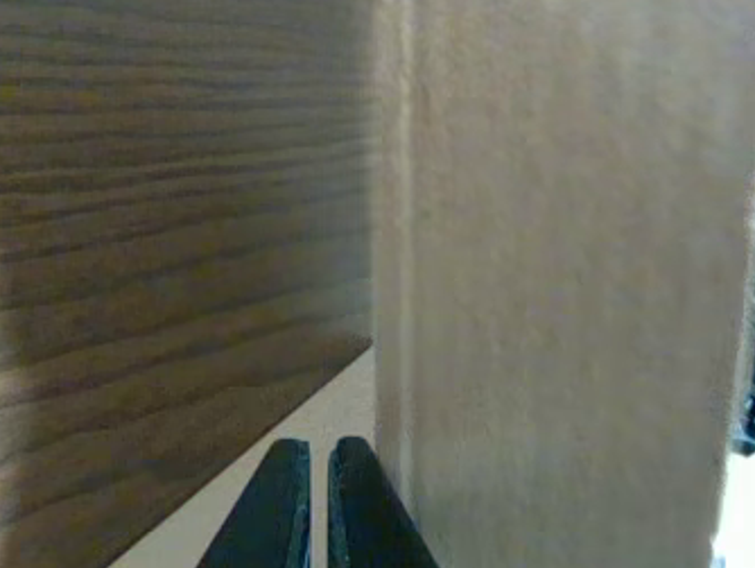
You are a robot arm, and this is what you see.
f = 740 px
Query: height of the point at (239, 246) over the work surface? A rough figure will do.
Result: around 0 cm
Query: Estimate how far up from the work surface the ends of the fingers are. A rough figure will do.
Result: around 9 cm
